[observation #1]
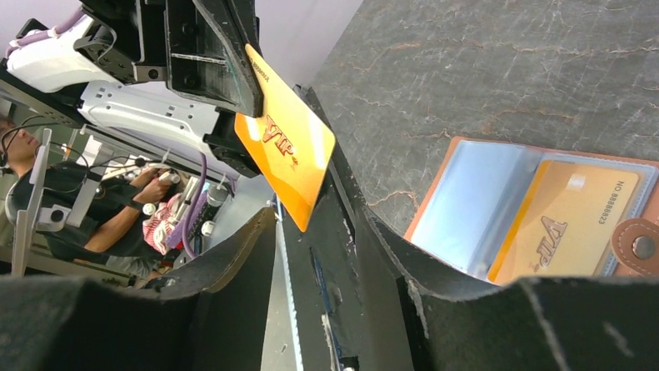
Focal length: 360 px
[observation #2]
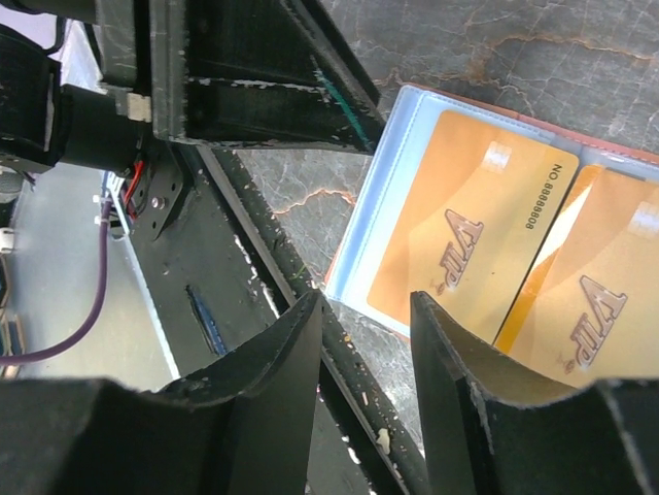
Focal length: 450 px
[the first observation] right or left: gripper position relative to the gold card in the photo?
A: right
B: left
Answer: B
